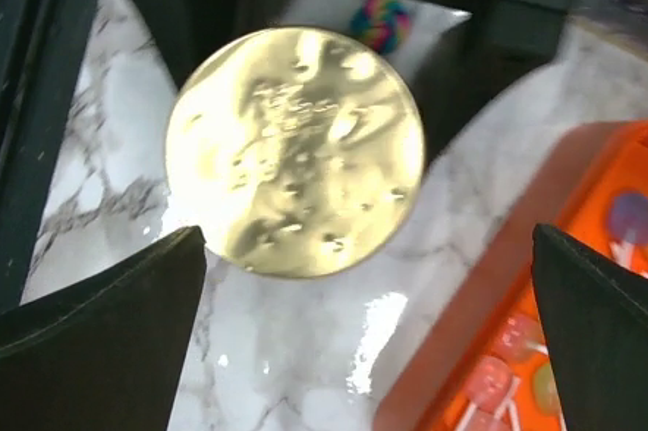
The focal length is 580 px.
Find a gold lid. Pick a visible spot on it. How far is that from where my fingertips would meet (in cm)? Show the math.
Where the fingertips would meet: at (366, 240), depth ≈ 14.9 cm
Gold lid: at (295, 153), depth ≈ 18.4 cm
Ahead = object depth - fingertip depth = 18.4 - 14.9 = 3.5 cm
Right of the fingertips ≈ -2.4 cm
Down from the fingertips ≈ -2.3 cm
Total distance = √(ahead² + right² + down²) = √(3.5² + (-2.4)² + (-2.3)²) = 4.8 cm
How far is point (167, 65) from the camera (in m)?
0.196
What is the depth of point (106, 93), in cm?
24.3
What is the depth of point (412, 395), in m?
0.228
